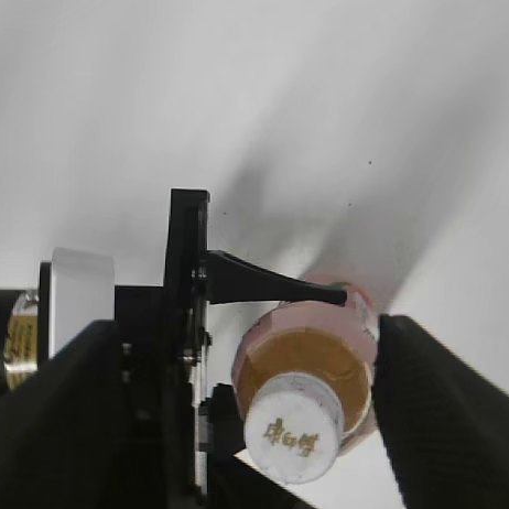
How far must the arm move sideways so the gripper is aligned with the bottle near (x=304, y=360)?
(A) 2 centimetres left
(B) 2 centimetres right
B
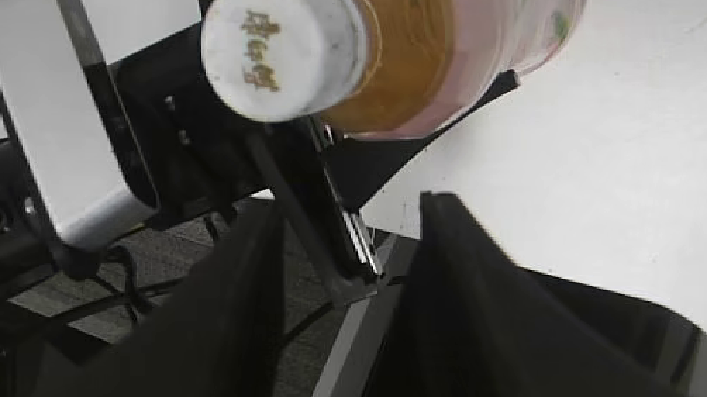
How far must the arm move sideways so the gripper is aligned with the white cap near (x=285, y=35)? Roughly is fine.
1 centimetre left
